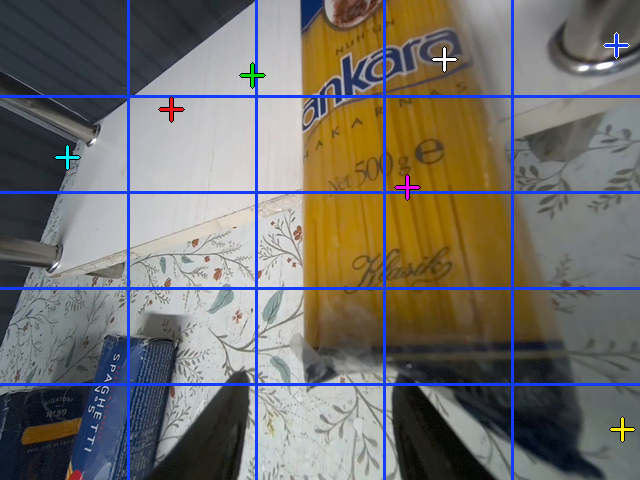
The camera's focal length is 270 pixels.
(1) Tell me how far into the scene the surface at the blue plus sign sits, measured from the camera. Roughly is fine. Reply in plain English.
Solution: Roughly 0.09 meters from the viewpoint.
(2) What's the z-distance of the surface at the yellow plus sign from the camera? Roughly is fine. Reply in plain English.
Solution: Close to 0.11 meters.
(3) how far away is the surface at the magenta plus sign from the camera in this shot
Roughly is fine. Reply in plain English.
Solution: 0.09 meters, roughly.
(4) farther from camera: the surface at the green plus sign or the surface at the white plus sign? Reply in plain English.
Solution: the surface at the green plus sign
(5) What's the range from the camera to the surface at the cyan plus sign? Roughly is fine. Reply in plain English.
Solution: That's 0.64 meters.
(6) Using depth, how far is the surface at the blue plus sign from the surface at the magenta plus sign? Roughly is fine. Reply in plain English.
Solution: My estimate is 0.08 meters.
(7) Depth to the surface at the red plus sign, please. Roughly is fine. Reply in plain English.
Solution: 0.26 meters.
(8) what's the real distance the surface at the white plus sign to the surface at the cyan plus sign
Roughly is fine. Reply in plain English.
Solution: They're about 0.86 meters apart.
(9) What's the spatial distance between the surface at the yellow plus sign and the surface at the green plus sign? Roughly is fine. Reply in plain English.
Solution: Roughly 0.28 meters.
